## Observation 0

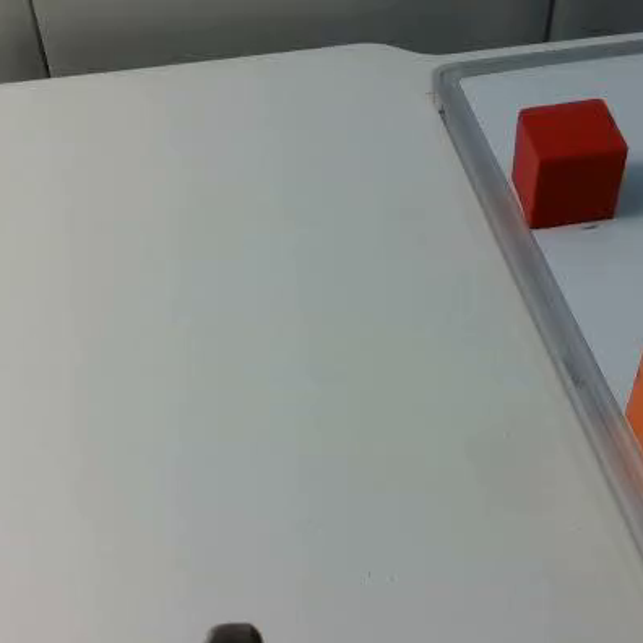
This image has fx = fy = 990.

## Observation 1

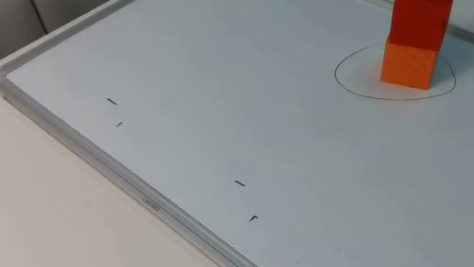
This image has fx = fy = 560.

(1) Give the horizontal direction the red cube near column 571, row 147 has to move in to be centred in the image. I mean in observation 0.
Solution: left
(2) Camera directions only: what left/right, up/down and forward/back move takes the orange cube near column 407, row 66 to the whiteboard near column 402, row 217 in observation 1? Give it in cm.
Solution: left 2.2 cm, down 14.6 cm, back 8.6 cm
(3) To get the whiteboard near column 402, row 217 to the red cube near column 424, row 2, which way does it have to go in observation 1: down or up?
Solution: up
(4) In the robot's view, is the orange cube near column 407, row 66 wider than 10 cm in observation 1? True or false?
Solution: false
